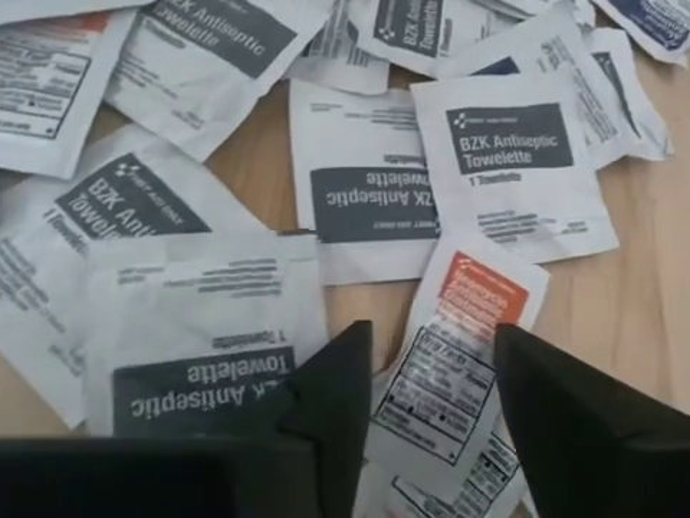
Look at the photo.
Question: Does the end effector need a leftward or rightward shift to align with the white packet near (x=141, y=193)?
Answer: left

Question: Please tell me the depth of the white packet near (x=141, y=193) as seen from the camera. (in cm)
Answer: 10.8

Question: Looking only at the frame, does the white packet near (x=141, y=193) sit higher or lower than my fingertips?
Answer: higher

